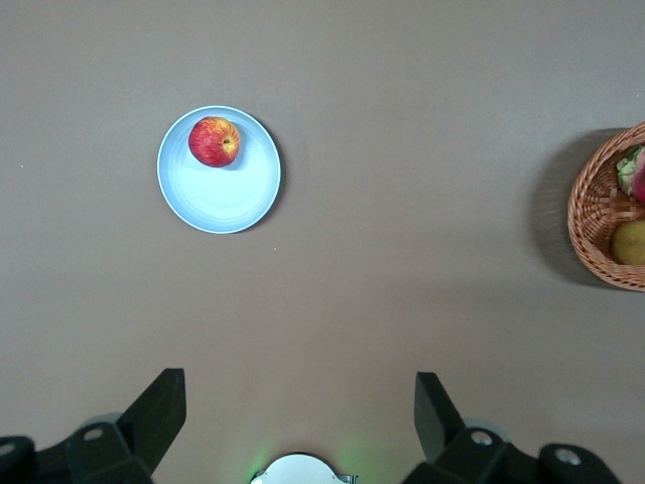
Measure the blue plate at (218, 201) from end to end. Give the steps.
Real size ≈ 19.9 cm
Opposite edges: (219, 106), (219, 233)
Apparent size = 233 − 106 = 127 px
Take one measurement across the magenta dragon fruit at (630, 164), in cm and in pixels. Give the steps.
Real size ≈ 6.7 cm
Opposite edges: (630, 148), (630, 196)
Apparent size = 196 − 148 = 48 px
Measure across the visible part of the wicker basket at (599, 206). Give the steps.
Real size ≈ 20.2 cm
Opposite edges: (606, 142), (606, 280)
Apparent size = 280 − 142 = 138 px
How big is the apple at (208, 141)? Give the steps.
Real size ≈ 7.3 cm
Opposite edges: (188, 141), (239, 141)
Apparent size = 239 − 188 = 51 px
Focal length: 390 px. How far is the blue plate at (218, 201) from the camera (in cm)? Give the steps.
Depth = focal length × real size ÷ apparent size = 390 × 19.9 ÷ 127 = 61.1 cm
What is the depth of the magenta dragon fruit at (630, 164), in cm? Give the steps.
Depth = focal length × real size ÷ apparent size = 390 × 6.7 ÷ 48 = 54.4 cm
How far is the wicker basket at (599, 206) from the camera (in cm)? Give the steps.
Depth = focal length × real size ÷ apparent size = 390 × 20.2 ÷ 138 = 57.1 cm
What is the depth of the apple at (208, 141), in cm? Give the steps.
Depth = focal length × real size ÷ apparent size = 390 × 7.3 ÷ 51 = 55.8 cm
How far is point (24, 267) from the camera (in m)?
0.69
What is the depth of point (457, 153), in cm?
61.1
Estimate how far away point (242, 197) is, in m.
0.64
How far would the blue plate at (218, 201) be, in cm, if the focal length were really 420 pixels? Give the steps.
Depth = focal length × real size ÷ apparent size = 420 × 19.9 ÷ 127 = 65.8 cm
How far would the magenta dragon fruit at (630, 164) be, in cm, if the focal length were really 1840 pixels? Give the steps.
Depth = focal length × real size ÷ apparent size = 1840 × 6.7 ÷ 48 = 256.8 cm
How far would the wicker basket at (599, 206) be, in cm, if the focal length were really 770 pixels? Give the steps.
Depth = focal length × real size ÷ apparent size = 770 × 20.2 ÷ 138 = 112.7 cm
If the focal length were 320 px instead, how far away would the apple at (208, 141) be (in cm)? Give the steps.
Depth = focal length × real size ÷ apparent size = 320 × 7.3 ÷ 51 = 45.8 cm
